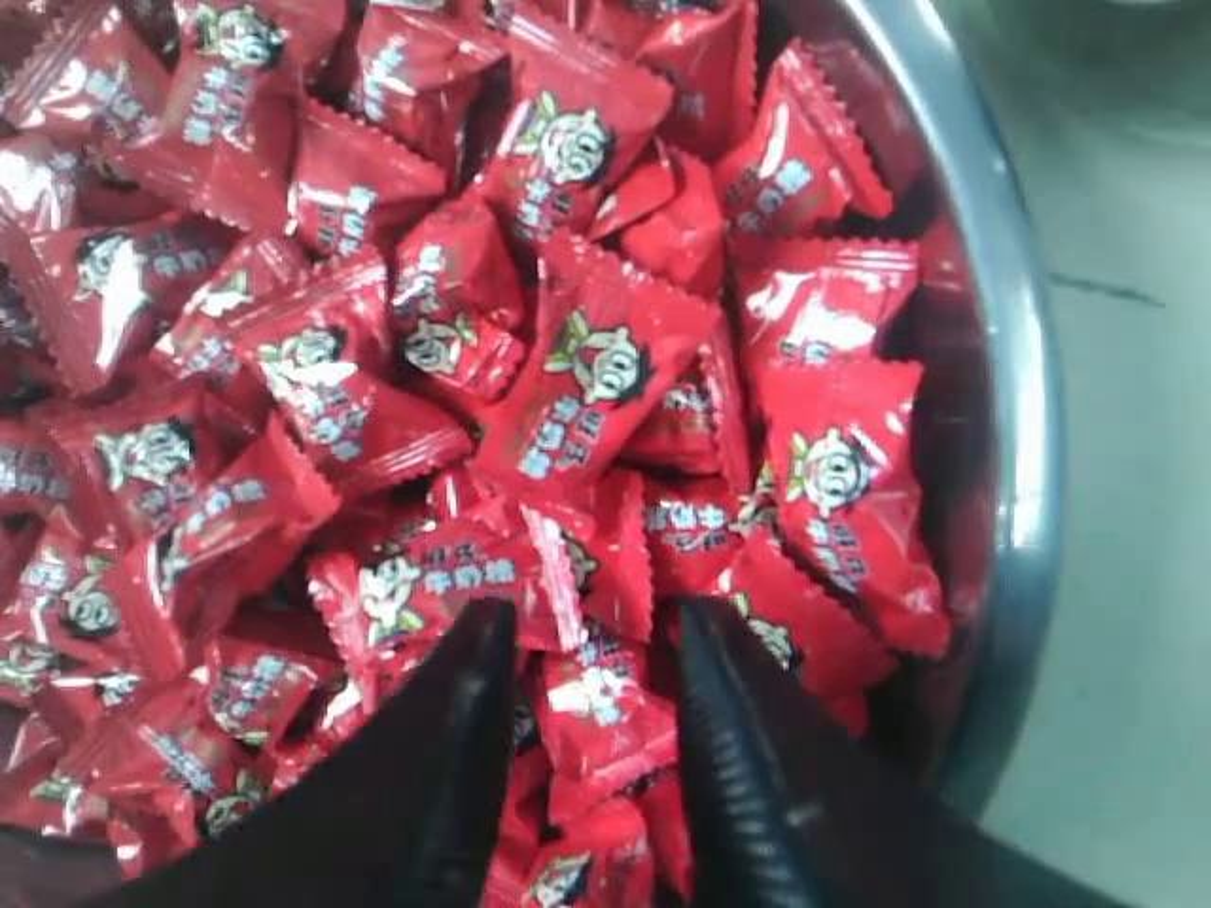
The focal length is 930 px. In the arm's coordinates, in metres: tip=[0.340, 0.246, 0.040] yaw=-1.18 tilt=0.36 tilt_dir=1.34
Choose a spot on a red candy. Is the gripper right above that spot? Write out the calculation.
Red candy: pixel (842, 415)
Where the gripper would land: (659, 577)
Error right in the picture ≈ 0.028 m
Error up in the picture ≈ 0.029 m
Picture right, in the arm's axes = (cos(yaw), sin(yaw)) = (cos(-1.18), sin(-1.18)) = (0.381, -0.925)
Picture up, in the arm's axes = (-sin(yaw), cos(yaw)) = (0.925, 0.381)
Move = error right × picture right + error up × picture up = 0.028 × (0.381, -0.925) + 0.029 × (0.925, 0.381) = (0.037, -0.015) m
Goal = tip + move = (0.340, 0.246) + (0.037, -0.015) = (0.377, 0.231) m
Distance to move = √(0.037² + (-0.015)²) = 0.040 m
Lined up (within 0.02 m)? 0.040 ≥ 0.02, so no
